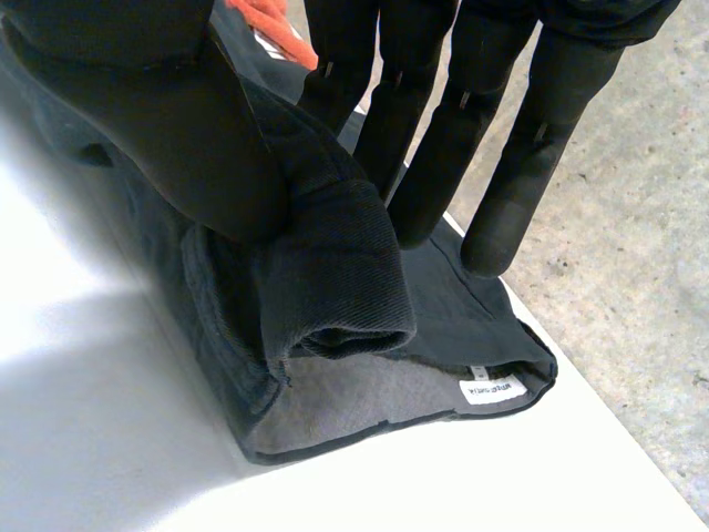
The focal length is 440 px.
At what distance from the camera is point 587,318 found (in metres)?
0.58

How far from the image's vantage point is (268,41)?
1.683 feet

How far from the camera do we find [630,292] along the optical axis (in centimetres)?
55.1

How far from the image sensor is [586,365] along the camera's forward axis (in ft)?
1.91

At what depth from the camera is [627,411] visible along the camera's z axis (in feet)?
1.84

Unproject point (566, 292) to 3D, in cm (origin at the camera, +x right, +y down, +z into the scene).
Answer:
(29.2, 4.0, 58.8)

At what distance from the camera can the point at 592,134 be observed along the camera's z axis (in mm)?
562

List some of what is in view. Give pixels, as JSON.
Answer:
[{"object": "small white label", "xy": [490, 390]}, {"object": "garment", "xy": [345, 277]}]

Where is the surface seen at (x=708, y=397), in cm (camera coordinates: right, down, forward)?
(42.9, 16.2, 51.8)

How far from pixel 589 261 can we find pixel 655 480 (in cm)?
26.5

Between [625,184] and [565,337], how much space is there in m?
0.21

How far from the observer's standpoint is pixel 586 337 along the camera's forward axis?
1.902 ft

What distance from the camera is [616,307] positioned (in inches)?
22.04

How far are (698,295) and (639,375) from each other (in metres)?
0.12

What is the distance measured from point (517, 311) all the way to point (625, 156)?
0.777 feet
